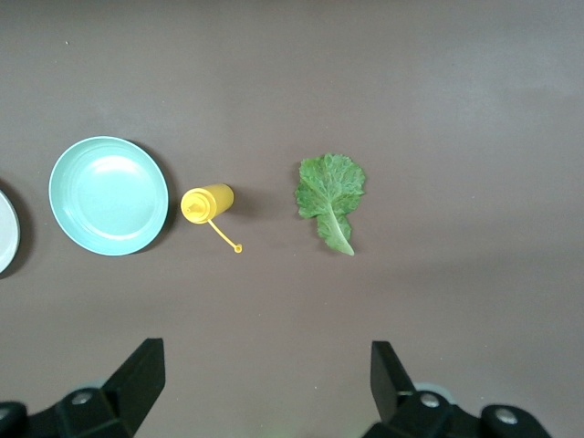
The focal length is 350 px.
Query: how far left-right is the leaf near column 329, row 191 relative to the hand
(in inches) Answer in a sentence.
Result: The lateral offset of the leaf near column 329, row 191 from the gripper fingertips is 3 in right.
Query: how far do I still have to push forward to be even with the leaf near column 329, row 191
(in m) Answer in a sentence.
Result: The forward distance from the fingertips along the gripper's pointing direction to the leaf near column 329, row 191 is 0.43 m.
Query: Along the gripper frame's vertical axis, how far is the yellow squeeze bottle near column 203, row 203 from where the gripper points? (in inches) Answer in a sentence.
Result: The up/down move of the end effector in its own frame that lines it up with the yellow squeeze bottle near column 203, row 203 is 2 in up.
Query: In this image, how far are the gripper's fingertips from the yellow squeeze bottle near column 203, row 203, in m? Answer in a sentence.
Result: Measured from the fingertips, the yellow squeeze bottle near column 203, row 203 is 0.32 m away.
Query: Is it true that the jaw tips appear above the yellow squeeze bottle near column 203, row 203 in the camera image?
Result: No.
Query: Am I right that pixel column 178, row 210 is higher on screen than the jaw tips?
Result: Yes.
